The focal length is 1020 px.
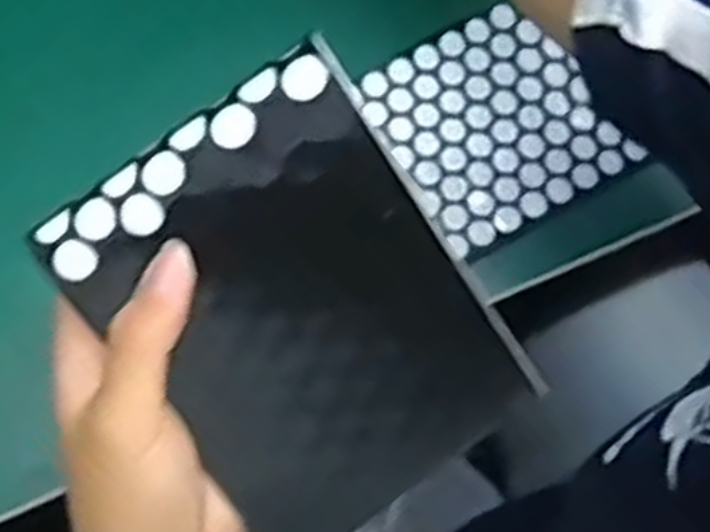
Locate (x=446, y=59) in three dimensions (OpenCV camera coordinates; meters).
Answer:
(0.041, -0.095, 0.475)

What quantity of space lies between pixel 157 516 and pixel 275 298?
0.073m

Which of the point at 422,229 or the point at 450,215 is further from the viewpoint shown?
the point at 450,215

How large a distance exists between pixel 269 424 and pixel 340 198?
0.073 m

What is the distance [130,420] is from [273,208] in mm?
72

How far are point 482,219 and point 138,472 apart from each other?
0.743 ft

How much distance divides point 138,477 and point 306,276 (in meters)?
0.075

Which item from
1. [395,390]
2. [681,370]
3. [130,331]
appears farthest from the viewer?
[681,370]

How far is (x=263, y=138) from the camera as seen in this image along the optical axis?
0.923 ft

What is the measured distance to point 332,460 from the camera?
1.029 ft

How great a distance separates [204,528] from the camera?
0.305 m

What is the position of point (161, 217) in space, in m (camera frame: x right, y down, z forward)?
(-0.055, -0.014, 0.285)

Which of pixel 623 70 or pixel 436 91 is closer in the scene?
pixel 623 70

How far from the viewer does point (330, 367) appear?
0.308 meters

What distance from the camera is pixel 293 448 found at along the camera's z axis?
0.311m

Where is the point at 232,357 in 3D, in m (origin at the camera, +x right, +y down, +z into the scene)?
(-0.036, 0.027, 0.299)

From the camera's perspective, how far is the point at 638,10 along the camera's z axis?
0.990 feet

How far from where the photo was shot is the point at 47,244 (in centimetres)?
28.4

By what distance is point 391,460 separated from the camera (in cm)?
31.6

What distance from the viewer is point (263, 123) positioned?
281mm

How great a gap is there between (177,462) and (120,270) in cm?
5.9

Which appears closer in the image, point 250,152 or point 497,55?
point 250,152

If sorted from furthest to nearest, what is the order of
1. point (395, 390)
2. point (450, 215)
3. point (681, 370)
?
point (681, 370) > point (450, 215) > point (395, 390)
